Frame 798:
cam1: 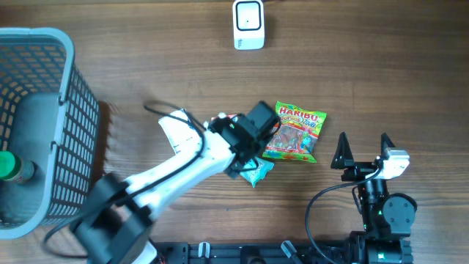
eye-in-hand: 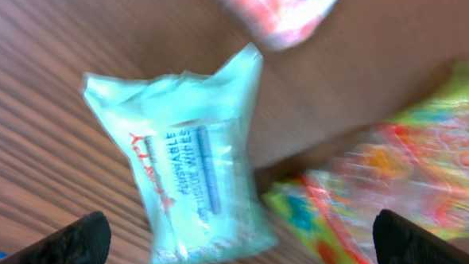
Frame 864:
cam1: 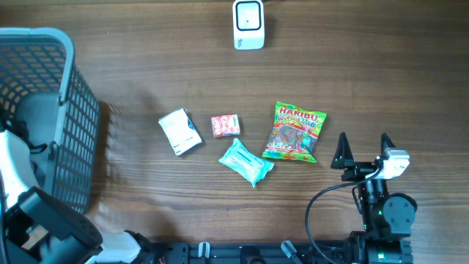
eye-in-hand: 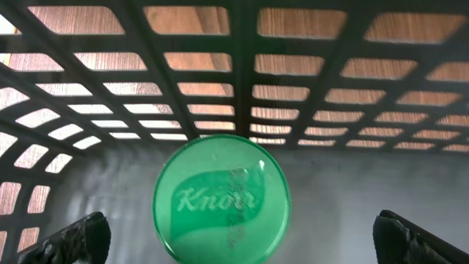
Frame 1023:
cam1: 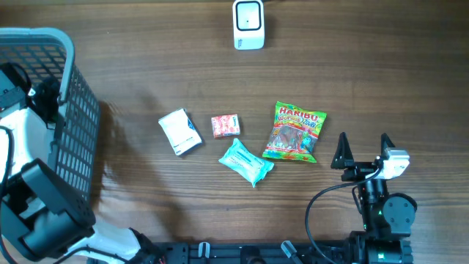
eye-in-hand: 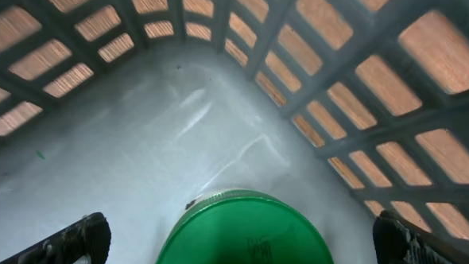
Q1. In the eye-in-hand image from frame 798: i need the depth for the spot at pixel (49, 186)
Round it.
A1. The z-distance from the camera to the spot at pixel (49, 186) is 16 centimeters.

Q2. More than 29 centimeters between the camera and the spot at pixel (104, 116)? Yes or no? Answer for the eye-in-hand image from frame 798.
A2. no

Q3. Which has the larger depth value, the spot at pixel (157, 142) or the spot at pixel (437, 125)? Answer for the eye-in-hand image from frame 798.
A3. Between the spot at pixel (157, 142) and the spot at pixel (437, 125), the one lying at greater depth is the spot at pixel (437, 125).

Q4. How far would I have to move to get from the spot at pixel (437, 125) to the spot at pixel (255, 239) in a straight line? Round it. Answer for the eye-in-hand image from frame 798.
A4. The spot at pixel (255, 239) lies at a distance from the spot at pixel (437, 125) of about 14 centimeters.

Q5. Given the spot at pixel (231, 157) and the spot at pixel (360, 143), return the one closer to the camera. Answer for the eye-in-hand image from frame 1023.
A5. Of the spot at pixel (231, 157) and the spot at pixel (360, 143), nearest the camera position is the spot at pixel (360, 143).

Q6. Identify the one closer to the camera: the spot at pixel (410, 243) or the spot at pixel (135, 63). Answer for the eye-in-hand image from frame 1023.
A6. Out of the spot at pixel (410, 243) and the spot at pixel (135, 63), closest to the camera is the spot at pixel (410, 243).

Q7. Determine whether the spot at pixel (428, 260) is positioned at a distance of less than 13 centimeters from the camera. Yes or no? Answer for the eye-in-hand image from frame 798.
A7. yes

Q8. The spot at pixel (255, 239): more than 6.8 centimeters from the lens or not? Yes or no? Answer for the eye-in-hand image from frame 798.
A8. yes

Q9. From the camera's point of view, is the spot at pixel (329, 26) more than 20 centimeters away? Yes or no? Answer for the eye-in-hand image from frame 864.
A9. no

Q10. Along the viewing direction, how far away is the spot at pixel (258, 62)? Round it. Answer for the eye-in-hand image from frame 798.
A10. The spot at pixel (258, 62) is at a depth of 16 centimeters.

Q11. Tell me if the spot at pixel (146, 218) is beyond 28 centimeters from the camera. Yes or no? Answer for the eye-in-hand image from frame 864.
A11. no

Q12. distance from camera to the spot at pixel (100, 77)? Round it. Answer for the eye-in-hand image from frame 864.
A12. The photo places the spot at pixel (100, 77) at a depth of 12 centimeters.

